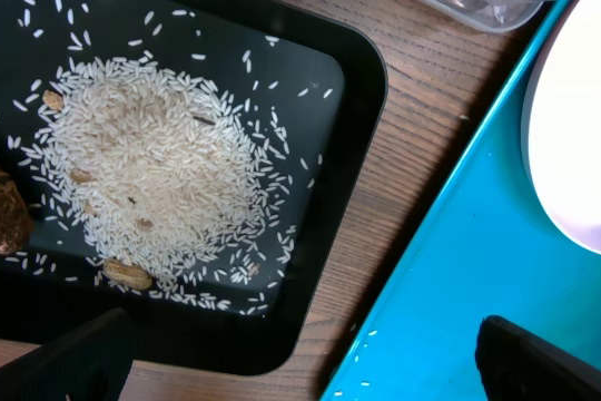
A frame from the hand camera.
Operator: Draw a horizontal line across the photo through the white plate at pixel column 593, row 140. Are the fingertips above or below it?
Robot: below
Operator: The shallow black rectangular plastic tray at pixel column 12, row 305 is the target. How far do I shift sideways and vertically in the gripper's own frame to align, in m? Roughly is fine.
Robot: 0.16 m to the left; 0.07 m down
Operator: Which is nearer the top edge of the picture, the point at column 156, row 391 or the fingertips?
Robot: the fingertips
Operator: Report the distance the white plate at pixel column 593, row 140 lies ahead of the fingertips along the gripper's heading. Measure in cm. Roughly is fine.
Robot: 13 cm
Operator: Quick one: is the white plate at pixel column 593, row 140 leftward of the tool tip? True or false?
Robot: false
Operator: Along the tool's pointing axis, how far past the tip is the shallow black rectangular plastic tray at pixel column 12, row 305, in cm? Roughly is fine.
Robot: 8 cm
